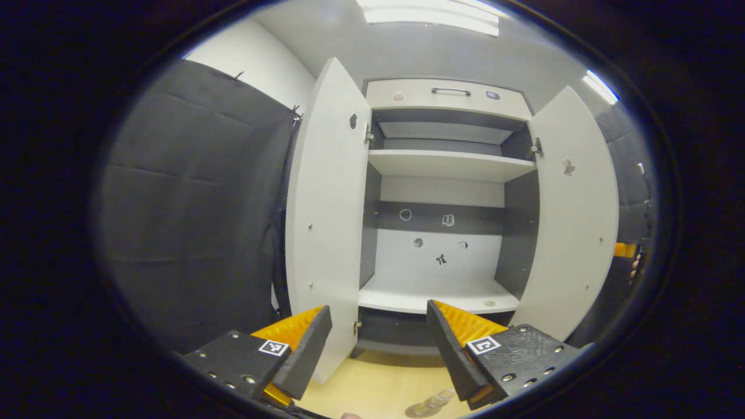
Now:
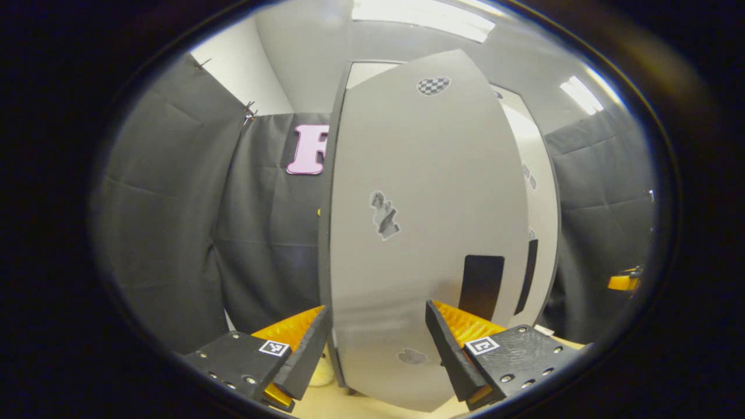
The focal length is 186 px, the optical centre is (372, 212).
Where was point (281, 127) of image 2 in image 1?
hidden
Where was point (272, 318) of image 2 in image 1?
hidden
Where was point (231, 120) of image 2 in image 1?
[281, 123]
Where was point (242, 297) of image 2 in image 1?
hidden
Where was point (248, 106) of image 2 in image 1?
[294, 110]
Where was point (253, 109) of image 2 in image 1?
[299, 112]
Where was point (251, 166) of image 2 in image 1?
hidden
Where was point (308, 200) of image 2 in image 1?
hidden
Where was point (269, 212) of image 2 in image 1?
hidden
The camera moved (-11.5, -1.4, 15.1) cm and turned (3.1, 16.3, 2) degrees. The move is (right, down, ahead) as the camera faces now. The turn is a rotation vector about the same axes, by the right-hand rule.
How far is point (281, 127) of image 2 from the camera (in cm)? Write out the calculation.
Same point in image 1: hidden, so can't triangulate
Depth by eye ≈ 90.1 cm
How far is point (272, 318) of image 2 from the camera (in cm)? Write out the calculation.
Same point in image 1: hidden, so can't triangulate
Depth by eye ≈ 65.9 cm
